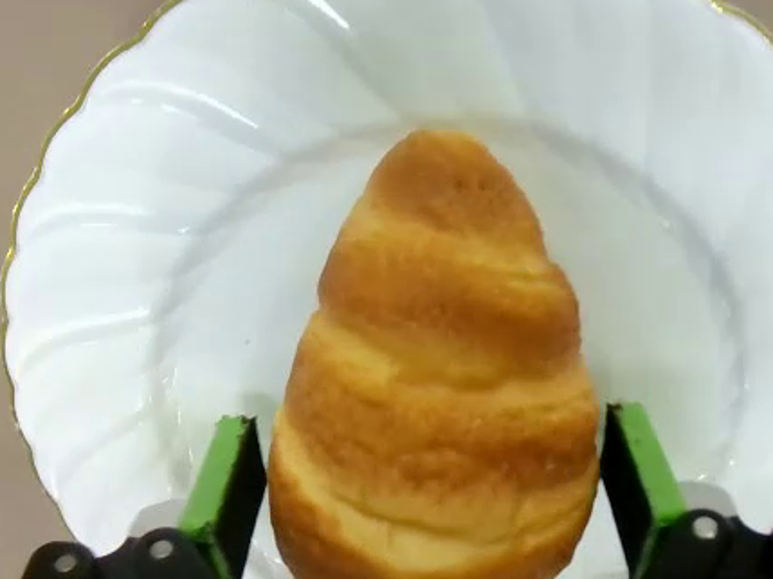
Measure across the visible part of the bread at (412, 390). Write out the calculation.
True span ≈ 6.0 cm
Edges: (285, 390), (595, 390)
Apparent span = 595 - 285 = 310 px
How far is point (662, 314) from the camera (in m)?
0.14
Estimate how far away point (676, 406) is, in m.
0.14
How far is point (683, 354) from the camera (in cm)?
13.7
